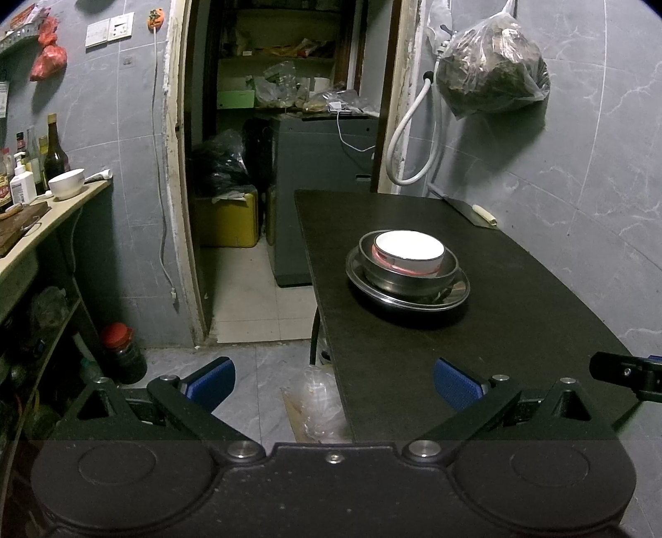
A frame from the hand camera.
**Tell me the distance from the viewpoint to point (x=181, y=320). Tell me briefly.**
1134 millimetres, roughly.

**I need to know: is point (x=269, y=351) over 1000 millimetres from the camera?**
Yes

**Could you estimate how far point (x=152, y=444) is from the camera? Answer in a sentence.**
It's 53 millimetres away.

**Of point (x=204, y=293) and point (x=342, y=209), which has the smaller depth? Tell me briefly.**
Point (x=342, y=209), by the look of it.

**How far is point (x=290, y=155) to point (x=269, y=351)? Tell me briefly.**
About 842 millimetres.

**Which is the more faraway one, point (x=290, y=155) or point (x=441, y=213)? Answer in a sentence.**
Point (x=290, y=155) is further away.

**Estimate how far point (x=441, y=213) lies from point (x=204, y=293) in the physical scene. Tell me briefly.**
Estimated: 994 millimetres.

